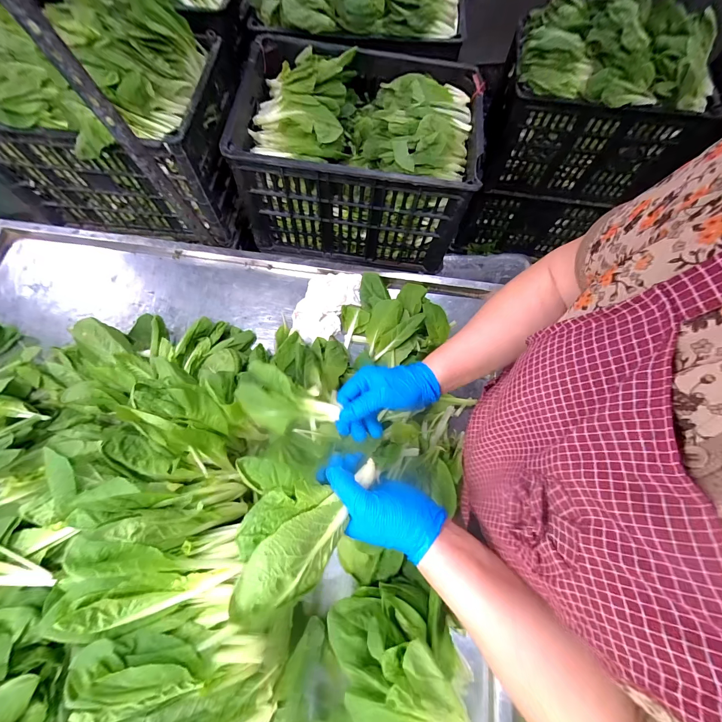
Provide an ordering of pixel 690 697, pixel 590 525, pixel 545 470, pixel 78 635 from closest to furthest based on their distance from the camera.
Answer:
pixel 690 697 → pixel 590 525 → pixel 545 470 → pixel 78 635

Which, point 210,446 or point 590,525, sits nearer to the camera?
point 590,525

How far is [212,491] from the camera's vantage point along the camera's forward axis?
1.336 feet

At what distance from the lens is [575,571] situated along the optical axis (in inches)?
8.30

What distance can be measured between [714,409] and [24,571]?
0.58m

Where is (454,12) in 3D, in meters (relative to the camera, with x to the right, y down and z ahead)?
(0.192, -0.716, 0.647)

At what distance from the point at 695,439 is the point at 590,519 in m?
0.08

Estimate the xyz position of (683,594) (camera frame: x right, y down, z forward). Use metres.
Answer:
(0.166, 0.120, 0.162)

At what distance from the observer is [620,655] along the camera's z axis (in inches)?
7.14

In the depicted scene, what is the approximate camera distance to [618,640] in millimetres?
183

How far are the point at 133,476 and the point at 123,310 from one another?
0.38m

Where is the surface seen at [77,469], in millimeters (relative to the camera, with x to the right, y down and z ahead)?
(-335, 128, 372)

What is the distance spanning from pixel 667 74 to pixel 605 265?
0.80 metres

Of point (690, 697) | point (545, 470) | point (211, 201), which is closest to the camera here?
point (690, 697)

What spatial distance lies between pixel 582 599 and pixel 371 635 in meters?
0.29

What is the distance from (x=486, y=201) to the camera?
1.04 m

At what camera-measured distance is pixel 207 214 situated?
28.44 inches

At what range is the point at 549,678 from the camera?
0.805 feet

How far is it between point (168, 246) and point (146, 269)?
6.5 centimetres

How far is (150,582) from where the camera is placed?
33.5 cm

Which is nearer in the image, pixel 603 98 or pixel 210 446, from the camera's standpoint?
pixel 210 446

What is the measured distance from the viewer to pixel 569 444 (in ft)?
0.73

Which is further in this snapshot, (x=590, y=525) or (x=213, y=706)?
(x=213, y=706)
